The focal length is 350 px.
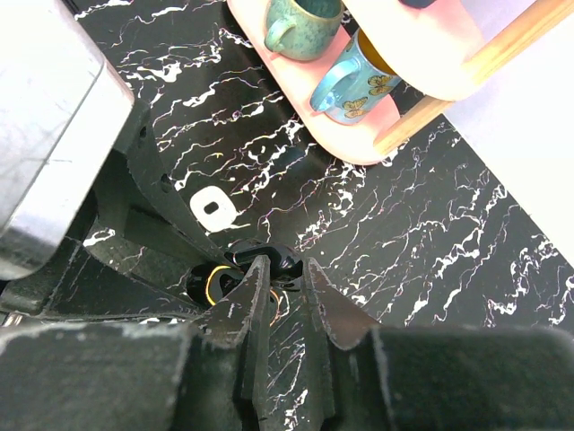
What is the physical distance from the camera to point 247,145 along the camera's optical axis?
488 mm

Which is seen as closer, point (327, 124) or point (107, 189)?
point (107, 189)

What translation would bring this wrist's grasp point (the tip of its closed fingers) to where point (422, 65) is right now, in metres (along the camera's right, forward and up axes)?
(0.145, 0.229, 0.187)

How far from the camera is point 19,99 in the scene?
0.051 meters

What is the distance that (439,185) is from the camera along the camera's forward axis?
612 millimetres

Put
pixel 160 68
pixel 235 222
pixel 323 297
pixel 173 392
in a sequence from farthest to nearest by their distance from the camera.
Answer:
1. pixel 160 68
2. pixel 235 222
3. pixel 323 297
4. pixel 173 392

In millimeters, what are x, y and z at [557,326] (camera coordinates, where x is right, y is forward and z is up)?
(470, 611, -188)

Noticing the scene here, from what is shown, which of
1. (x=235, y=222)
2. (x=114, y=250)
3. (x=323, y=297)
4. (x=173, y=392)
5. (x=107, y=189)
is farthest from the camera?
(x=235, y=222)

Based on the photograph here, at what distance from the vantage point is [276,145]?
50.6 centimetres

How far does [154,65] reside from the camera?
473 millimetres

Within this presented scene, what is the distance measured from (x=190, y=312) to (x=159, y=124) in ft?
1.133

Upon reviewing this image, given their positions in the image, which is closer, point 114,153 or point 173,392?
point 173,392

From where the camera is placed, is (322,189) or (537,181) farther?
(537,181)

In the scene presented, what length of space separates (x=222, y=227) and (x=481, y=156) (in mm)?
539

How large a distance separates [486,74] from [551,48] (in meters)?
0.243

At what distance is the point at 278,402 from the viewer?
394 mm

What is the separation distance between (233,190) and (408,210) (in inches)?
11.23

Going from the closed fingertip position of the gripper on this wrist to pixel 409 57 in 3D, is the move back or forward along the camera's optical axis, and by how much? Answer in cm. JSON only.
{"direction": "forward", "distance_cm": 22.4}

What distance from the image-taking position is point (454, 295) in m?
0.543

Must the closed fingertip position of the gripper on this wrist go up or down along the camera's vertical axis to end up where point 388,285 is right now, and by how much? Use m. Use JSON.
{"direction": "down", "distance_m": 0.075}

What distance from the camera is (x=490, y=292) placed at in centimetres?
57.4

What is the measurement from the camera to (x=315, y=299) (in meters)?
0.096

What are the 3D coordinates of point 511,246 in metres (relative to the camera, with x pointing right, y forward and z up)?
(0.402, 0.633, -0.049)

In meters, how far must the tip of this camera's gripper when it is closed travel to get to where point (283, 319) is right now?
0.296

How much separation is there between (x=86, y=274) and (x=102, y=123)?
5.8 centimetres

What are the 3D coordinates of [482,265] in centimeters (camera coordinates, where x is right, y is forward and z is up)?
(32.3, 58.7, -7.7)

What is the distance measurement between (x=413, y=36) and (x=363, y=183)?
8.57 inches
